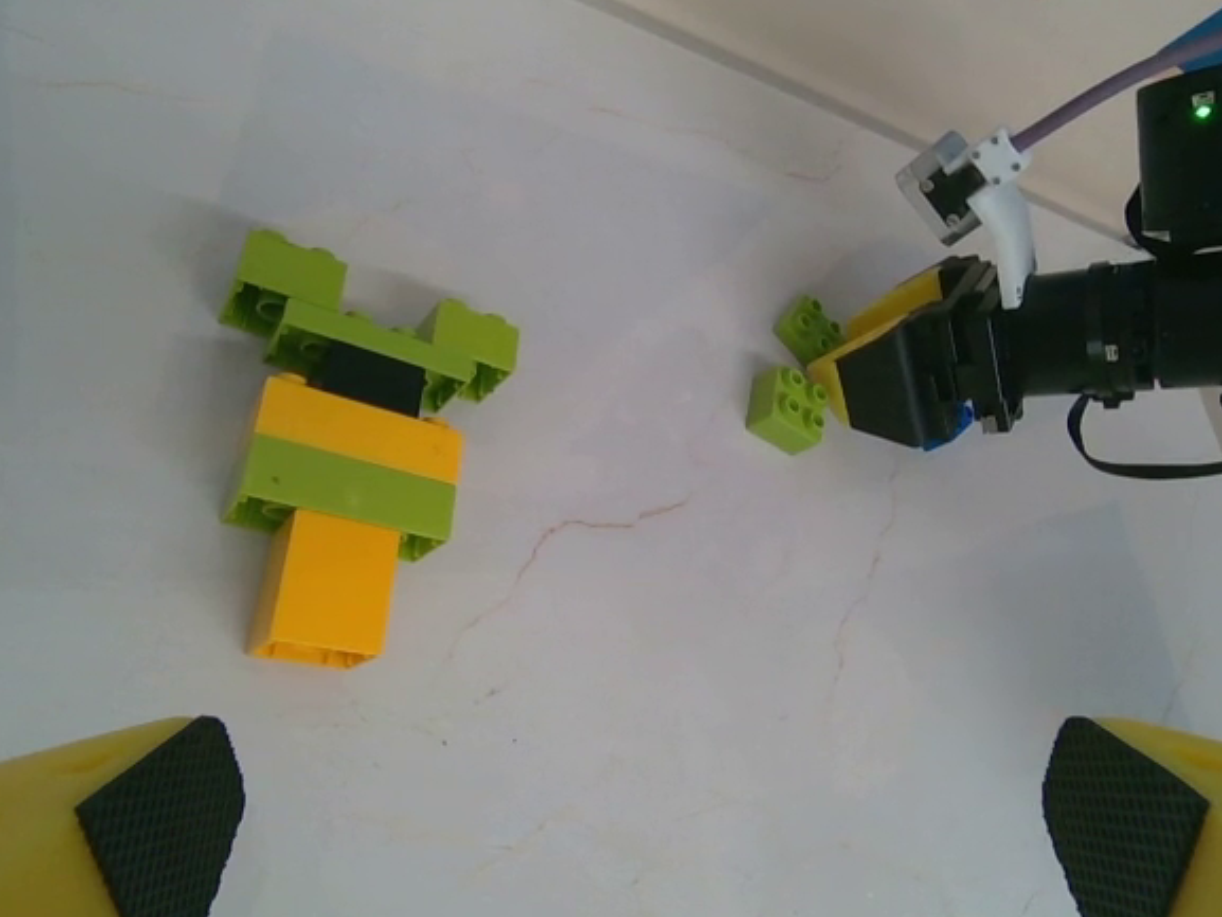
If the arm on the image's right takes whichever of the two is further right, which does it take, the lime brick seen at (788, 403) or the lego structure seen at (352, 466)?
Answer:
The lime brick
If the photo were rotated 180 degrees, which side of the lime brick seen at (788, 403) would the lego structure be on, left or right?
Answer:
Right
If this scene were split into depth-ordered layers for compositing, would the layer for the lime brick seen at (788, 403) sit above the layer for the lego structure?
Answer:
No
